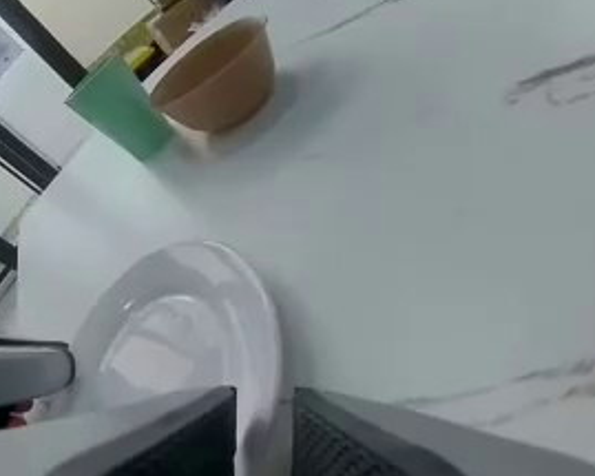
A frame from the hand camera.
Can you tell how far pixel (16,377) is from the camera? Its depth is about 131 mm.
Using depth, how far is pixel (122,40) from the plate near (178,322)? It's about 2905 mm.
What depth would a depth sensor at the camera report for the plate near (178,322)? That's 162 mm.
